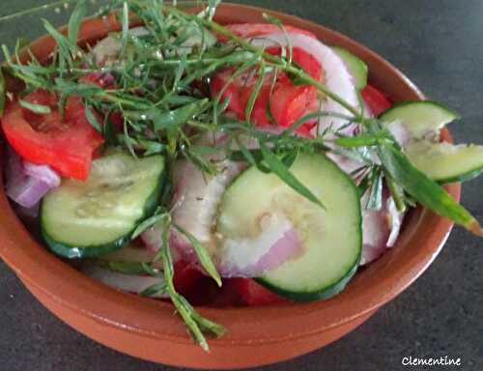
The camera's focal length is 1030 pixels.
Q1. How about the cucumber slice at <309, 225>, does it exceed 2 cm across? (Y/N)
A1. Y.

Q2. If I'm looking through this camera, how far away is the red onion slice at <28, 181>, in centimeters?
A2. Roughly 33.5 cm.

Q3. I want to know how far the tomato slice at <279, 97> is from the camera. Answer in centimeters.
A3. Roughly 33.2 cm.

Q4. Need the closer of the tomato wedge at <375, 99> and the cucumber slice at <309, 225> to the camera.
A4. The cucumber slice.

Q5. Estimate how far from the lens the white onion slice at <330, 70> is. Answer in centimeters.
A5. Roughly 36.0 cm.

